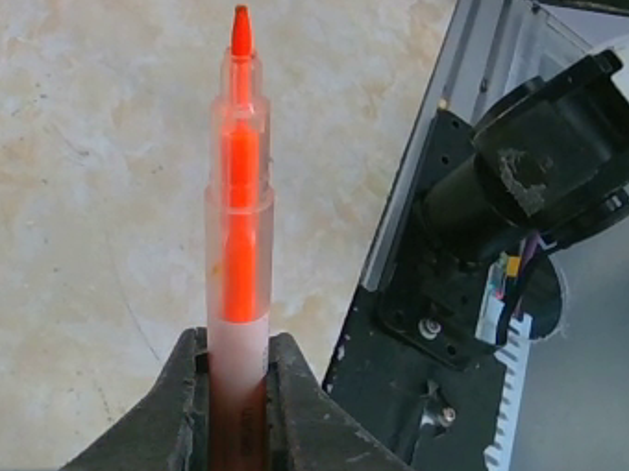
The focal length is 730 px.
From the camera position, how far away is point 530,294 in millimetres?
521

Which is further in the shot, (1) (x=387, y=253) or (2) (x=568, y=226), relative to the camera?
(1) (x=387, y=253)

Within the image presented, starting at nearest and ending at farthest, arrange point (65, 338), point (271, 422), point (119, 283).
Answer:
point (271, 422)
point (65, 338)
point (119, 283)

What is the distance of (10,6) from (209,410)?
0.367 meters

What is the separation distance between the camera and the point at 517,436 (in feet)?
1.504

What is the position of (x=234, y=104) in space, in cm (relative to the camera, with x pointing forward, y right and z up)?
(9.1, -1.0, 1.6)

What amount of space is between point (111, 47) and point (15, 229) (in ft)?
0.463

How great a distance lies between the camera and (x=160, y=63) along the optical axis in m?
0.446

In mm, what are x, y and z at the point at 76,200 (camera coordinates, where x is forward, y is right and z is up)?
(375, -127, 19)

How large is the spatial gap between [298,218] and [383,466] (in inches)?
14.54

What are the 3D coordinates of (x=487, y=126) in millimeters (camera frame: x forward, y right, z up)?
(407, 93, 59)

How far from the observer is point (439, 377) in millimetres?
444

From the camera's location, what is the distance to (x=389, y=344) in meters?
0.440

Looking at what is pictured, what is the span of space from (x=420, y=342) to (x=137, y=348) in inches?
6.90

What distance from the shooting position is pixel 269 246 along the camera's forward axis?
4.12 inches

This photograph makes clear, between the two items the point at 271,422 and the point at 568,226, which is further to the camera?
the point at 568,226

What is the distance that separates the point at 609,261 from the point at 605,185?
227 millimetres

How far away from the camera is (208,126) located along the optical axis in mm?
443

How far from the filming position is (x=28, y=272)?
0.345 metres

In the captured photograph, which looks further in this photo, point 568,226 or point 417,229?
point 417,229

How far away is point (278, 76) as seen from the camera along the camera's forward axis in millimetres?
495

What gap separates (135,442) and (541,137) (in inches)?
13.43

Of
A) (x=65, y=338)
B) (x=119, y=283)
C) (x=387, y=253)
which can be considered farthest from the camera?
(x=387, y=253)
